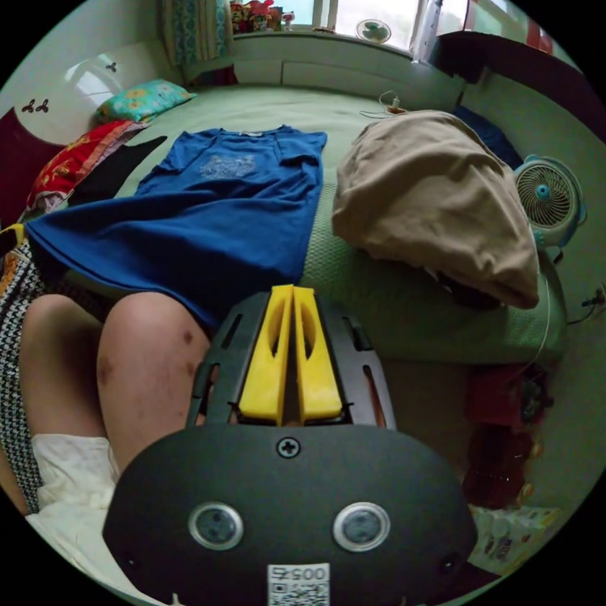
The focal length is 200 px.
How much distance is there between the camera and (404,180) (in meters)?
0.18

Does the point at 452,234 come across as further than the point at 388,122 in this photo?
No

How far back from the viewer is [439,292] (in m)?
0.30

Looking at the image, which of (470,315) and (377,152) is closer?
(377,152)

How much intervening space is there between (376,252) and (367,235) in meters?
0.02

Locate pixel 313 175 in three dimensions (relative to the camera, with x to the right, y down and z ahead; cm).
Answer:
(2.5, -26.2, 36.7)

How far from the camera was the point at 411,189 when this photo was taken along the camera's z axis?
18.2cm

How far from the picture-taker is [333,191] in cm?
36.1

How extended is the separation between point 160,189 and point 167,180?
0.110 feet

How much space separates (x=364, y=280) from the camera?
0.29 meters

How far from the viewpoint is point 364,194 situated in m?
0.18

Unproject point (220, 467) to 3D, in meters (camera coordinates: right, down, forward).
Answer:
(-0.021, 0.043, 0.040)

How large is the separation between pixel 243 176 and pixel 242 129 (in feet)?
1.02

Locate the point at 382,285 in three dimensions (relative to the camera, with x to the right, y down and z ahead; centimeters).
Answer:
(12.2, -2.6, 29.6)

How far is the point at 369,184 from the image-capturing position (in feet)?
0.59

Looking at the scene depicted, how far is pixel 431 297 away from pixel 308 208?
0.860ft

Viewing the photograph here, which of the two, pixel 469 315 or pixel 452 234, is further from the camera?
pixel 469 315

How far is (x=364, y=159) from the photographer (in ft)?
0.67

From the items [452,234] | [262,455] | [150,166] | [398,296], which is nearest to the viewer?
[262,455]

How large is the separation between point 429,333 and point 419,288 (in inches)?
3.13

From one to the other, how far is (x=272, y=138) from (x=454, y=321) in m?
0.64

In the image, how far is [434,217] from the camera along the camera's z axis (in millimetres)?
172

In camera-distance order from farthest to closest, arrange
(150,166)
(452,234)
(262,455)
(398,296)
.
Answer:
1. (150,166)
2. (398,296)
3. (452,234)
4. (262,455)
